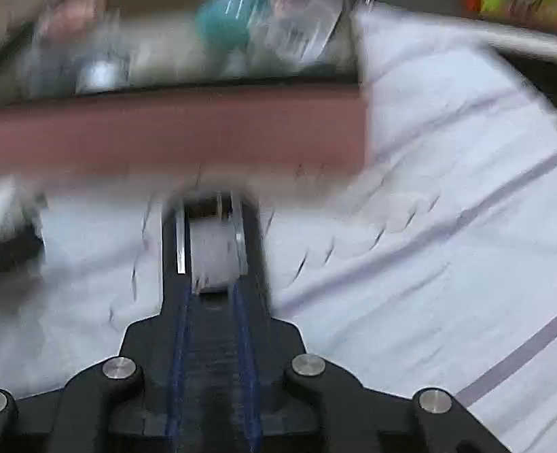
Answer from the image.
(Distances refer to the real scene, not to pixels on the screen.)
Going straight from the spot at pixel (182, 209) to the spot at pixel (193, 5) covers 27.1 centimeters.
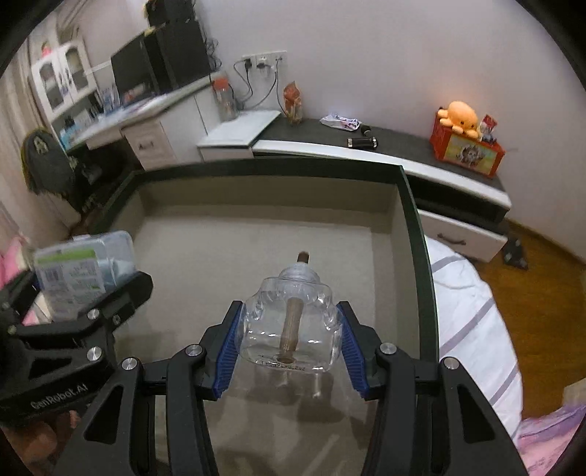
Going straight from the spot at pixel (470, 223) to the spot at pixel (409, 83) covers 68.0 centimeters.
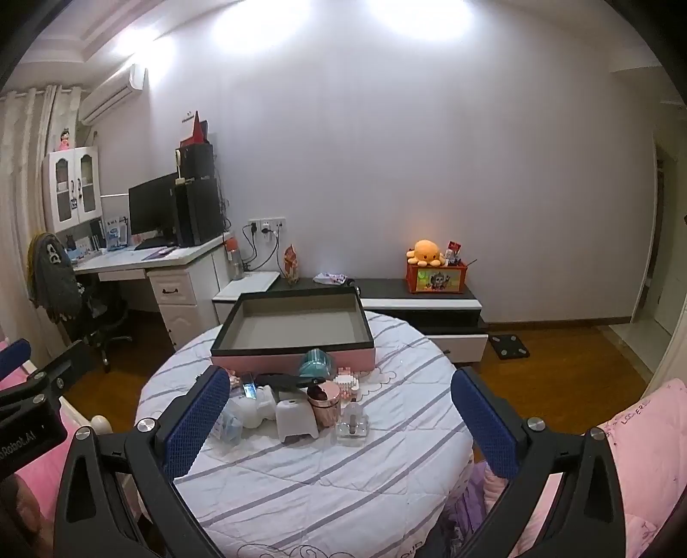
Going straight from the spot at pixel (339, 145) to the spot at pixel (451, 436) covers 147.8 centimeters.
